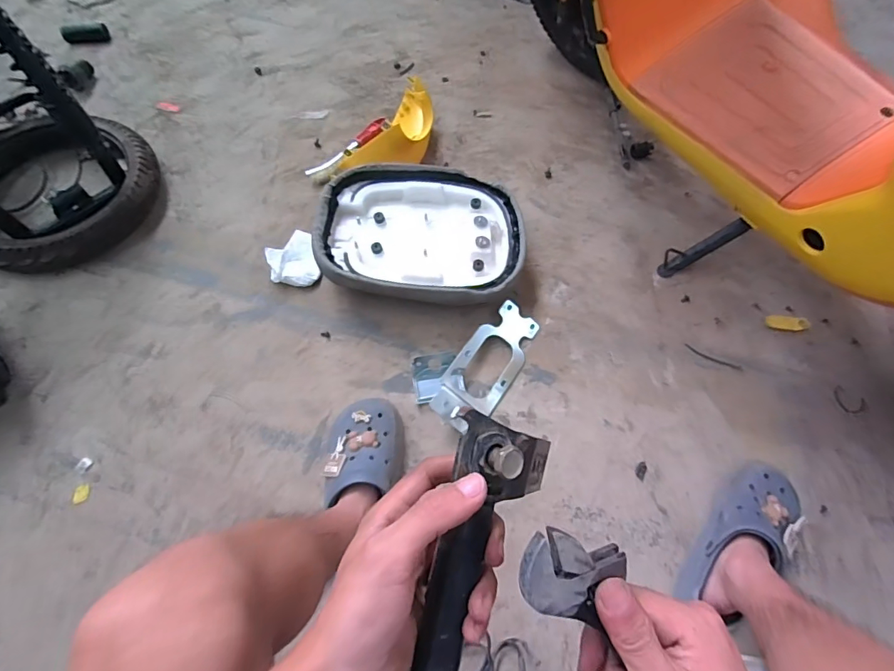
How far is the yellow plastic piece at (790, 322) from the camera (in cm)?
87.2
